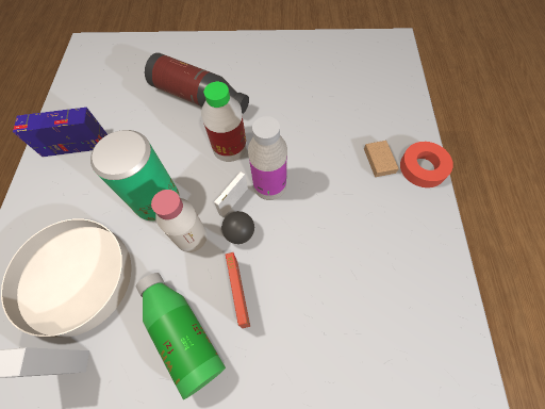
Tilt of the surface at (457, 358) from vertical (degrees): 90
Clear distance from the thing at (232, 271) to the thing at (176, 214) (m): 0.045
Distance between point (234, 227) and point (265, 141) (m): 0.115
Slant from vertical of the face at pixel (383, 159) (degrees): 90
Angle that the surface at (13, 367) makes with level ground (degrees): 0
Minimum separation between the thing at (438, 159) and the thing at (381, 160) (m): 0.009
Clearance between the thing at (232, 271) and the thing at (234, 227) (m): 0.018
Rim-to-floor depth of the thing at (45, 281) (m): 0.024
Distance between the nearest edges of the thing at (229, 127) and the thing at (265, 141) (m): 0.042
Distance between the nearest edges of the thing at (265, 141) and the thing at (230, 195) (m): 0.009
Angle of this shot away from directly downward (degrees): 26
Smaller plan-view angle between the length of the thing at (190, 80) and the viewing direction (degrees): 59
